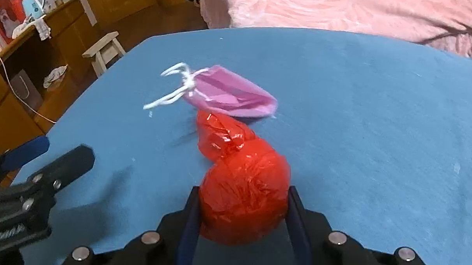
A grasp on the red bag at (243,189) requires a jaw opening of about 4 cm.
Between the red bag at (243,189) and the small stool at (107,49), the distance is 185 cm.
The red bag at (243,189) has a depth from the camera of 10 cm.
